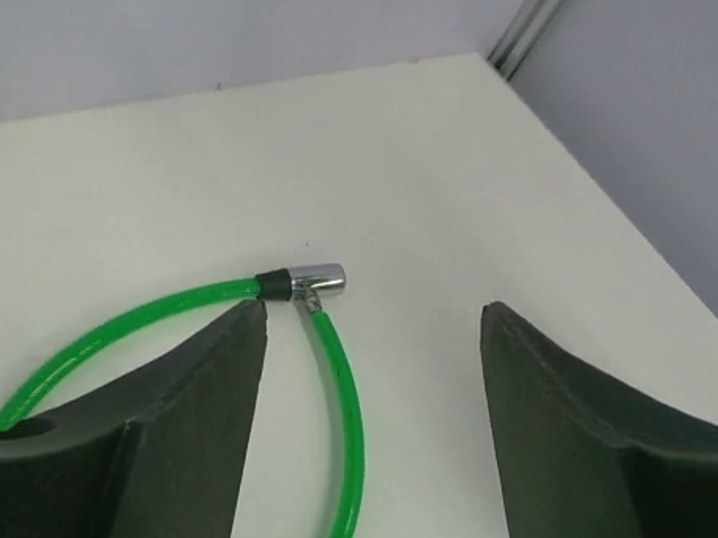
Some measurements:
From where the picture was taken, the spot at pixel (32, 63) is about 38 centimeters away.
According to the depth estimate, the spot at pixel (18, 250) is 35 centimeters from the camera.
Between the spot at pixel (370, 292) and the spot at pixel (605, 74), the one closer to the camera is the spot at pixel (370, 292).
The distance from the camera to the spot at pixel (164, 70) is 44 centimeters.
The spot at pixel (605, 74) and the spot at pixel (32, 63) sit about 53 centimeters from each other.
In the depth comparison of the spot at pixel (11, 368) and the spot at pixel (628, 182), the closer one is the spot at pixel (11, 368).
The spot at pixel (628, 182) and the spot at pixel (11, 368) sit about 59 centimeters from each other.
